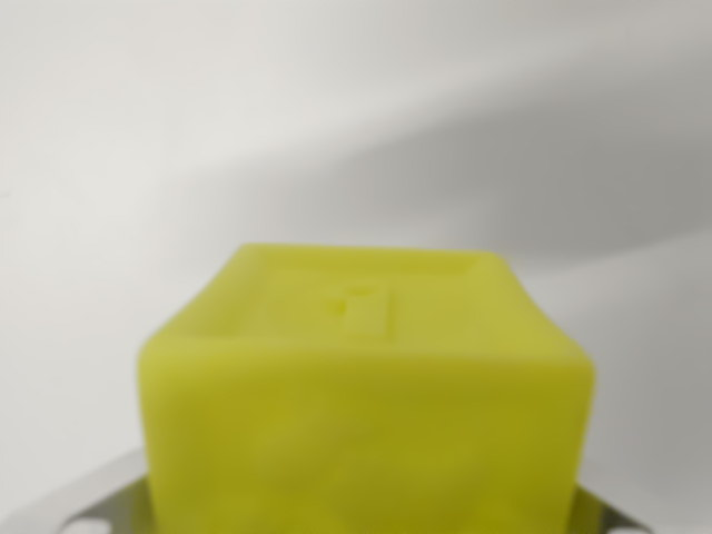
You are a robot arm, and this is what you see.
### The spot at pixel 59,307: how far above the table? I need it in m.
0.000 meters

